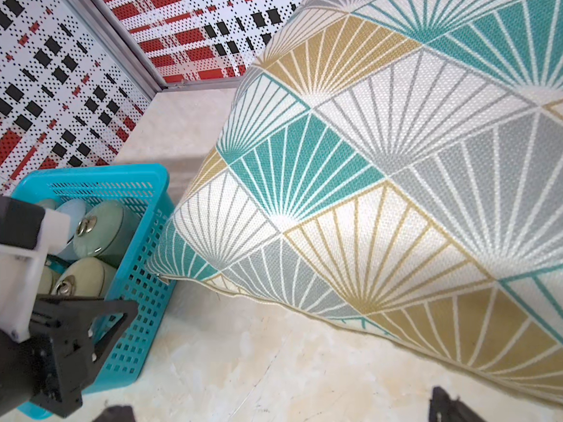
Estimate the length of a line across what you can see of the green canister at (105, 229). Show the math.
Physical span: about 7.0 cm
Opposite edges: (93, 256), (118, 202)
Span in pixels = sqrt((118 - 93)^2 + (256 - 202)^2) = 60 px
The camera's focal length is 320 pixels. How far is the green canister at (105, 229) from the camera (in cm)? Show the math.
Depth = focal length * physical span / span in pixels = 320 * 7.0 / 60 = 37.3 cm
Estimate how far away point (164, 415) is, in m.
0.349
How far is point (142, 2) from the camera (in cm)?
56.7
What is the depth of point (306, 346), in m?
0.320
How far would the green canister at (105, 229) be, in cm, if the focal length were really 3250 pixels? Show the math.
Depth = focal length * physical span / span in pixels = 3250 * 7.0 / 60 = 379.2 cm
